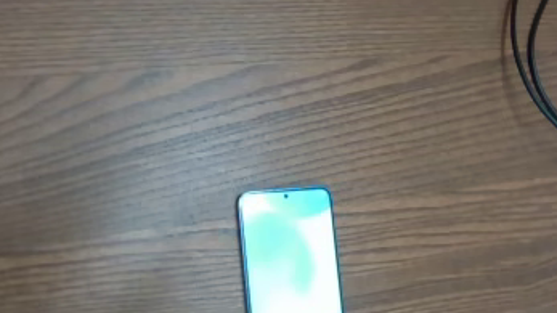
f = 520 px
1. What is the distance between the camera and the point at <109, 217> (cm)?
~36.7 cm
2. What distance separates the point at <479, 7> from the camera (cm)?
~49.9 cm
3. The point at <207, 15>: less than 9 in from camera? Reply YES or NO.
NO
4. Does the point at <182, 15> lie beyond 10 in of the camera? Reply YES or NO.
YES
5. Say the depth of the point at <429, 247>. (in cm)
~44.3 cm
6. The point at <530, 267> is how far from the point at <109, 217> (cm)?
~36.4 cm
